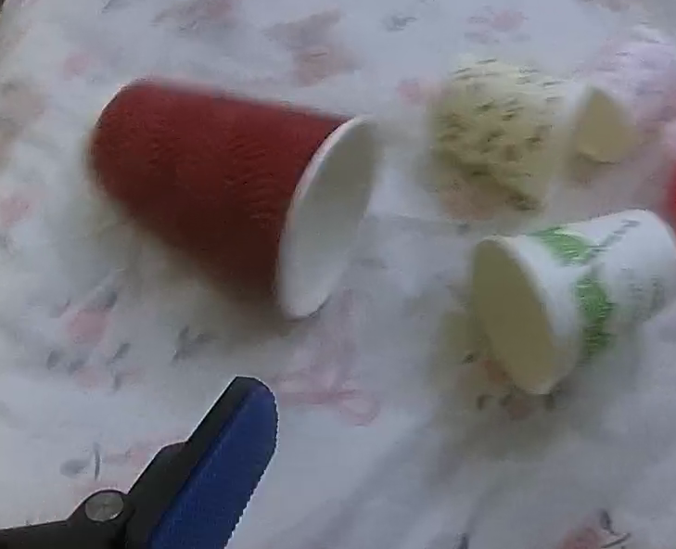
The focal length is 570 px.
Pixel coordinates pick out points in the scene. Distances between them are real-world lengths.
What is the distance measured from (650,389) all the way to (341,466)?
15.2 centimetres

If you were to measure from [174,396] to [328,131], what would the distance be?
0.427 ft

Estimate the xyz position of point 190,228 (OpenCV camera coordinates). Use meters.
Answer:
(-0.061, -0.017, 0.227)

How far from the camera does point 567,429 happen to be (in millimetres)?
239

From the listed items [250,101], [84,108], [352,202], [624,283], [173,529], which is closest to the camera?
[173,529]

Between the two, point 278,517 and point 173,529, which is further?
point 278,517

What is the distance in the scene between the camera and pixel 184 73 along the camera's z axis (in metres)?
0.317

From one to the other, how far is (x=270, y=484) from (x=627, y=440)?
16.1cm

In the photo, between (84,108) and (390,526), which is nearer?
(390,526)

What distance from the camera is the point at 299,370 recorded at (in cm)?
24.8

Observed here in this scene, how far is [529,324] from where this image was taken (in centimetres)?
21.8

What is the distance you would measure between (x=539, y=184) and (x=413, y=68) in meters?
0.119

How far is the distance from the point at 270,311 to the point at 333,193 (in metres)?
0.061

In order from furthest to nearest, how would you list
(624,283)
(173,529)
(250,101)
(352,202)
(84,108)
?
1. (84,108)
2. (352,202)
3. (250,101)
4. (624,283)
5. (173,529)

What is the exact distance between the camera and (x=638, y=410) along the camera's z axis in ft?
0.785

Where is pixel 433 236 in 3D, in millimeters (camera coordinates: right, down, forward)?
(47, -19, 279)

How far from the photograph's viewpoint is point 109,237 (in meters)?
0.269

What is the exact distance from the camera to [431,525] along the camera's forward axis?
21.9cm

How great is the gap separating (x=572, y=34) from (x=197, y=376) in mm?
324

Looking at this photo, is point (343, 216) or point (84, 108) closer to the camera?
point (343, 216)

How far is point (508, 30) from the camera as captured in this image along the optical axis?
0.347 metres

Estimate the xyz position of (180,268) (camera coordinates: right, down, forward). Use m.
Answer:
(-0.076, -0.002, 0.268)

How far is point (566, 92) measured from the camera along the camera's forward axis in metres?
0.240
